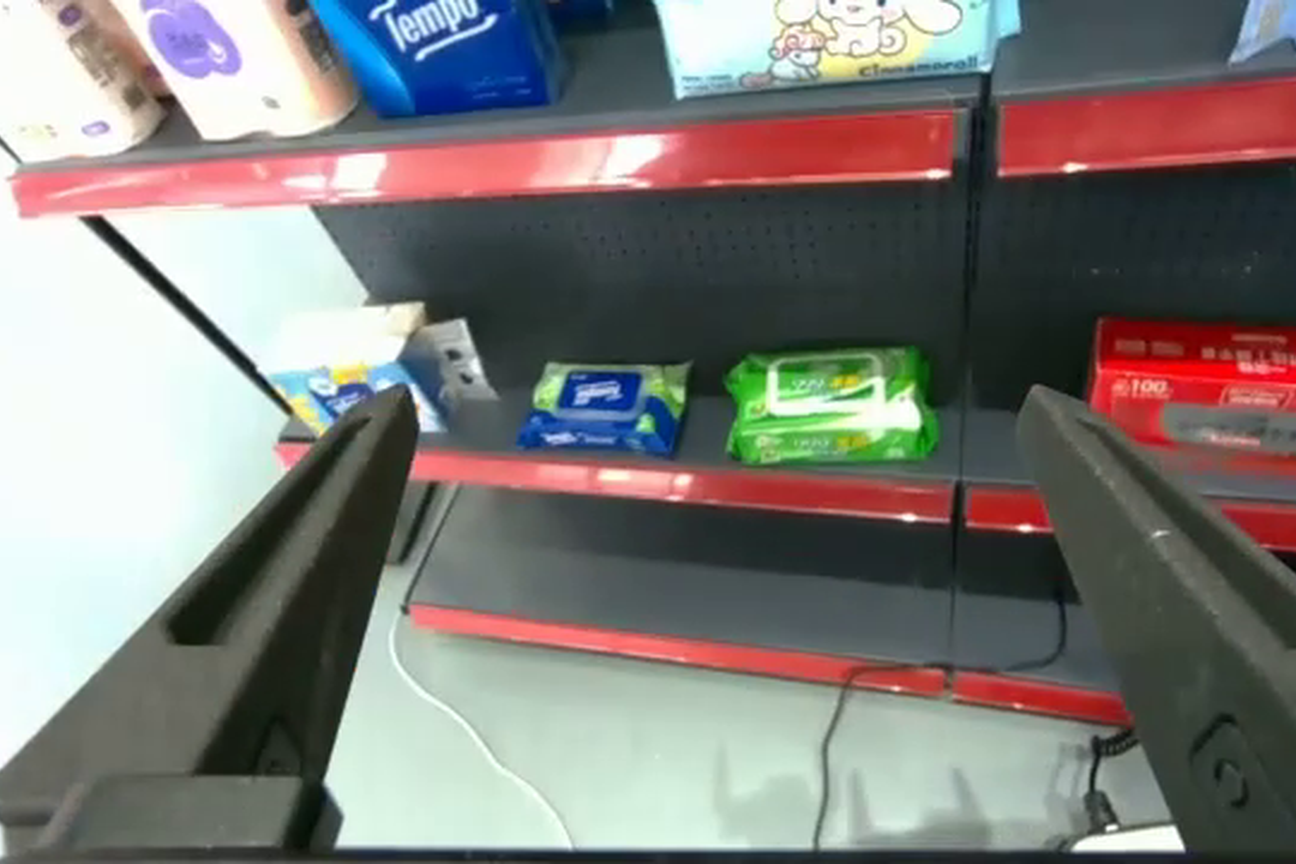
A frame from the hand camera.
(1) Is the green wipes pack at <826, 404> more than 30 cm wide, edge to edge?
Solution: Nope
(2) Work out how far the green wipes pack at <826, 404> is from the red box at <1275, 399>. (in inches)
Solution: 14.3 in
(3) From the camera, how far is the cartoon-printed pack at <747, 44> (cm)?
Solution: 49.9 cm
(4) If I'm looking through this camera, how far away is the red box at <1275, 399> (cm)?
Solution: 64.8 cm
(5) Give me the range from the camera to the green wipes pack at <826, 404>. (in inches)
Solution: 30.5 in
